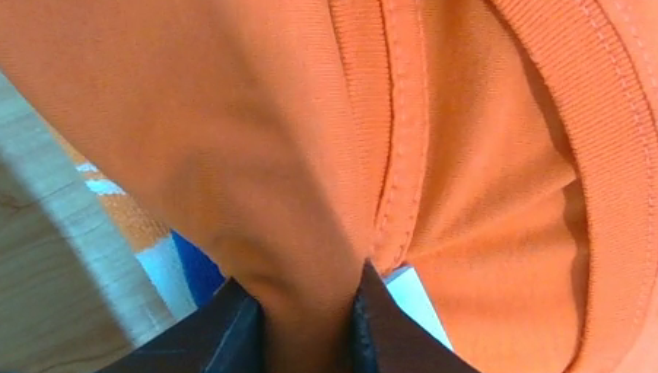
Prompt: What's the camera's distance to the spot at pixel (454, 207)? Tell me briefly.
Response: Relative to the camera, the spot at pixel (454, 207) sits at a depth of 17.3 centimeters.

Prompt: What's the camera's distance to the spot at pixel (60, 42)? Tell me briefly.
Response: Relative to the camera, the spot at pixel (60, 42) sits at a depth of 12.9 centimeters.

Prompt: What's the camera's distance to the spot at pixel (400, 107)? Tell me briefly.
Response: Relative to the camera, the spot at pixel (400, 107) sits at a depth of 16.4 centimeters.

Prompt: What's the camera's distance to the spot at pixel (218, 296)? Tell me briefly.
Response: Relative to the camera, the spot at pixel (218, 296) sits at a depth of 11.4 centimeters.

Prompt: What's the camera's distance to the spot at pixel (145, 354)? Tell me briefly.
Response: Relative to the camera, the spot at pixel (145, 354) sits at a depth of 8.8 centimeters.

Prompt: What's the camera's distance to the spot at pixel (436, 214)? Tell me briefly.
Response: Relative to the camera, the spot at pixel (436, 214) sits at a depth of 17.3 centimeters.

